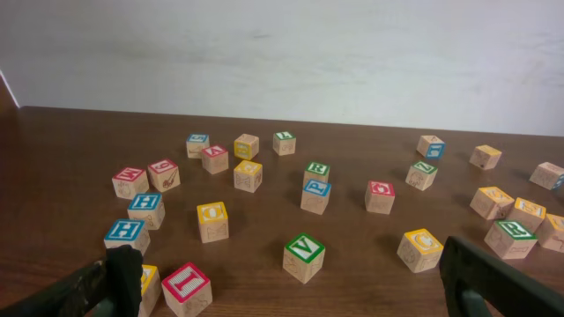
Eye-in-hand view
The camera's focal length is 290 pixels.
The distance from the camera to the blue-lettered block at column 128, row 232 comes out to 289 millimeters.
The side of the gripper that the blue-lettered block at column 128, row 232 is on is the left.
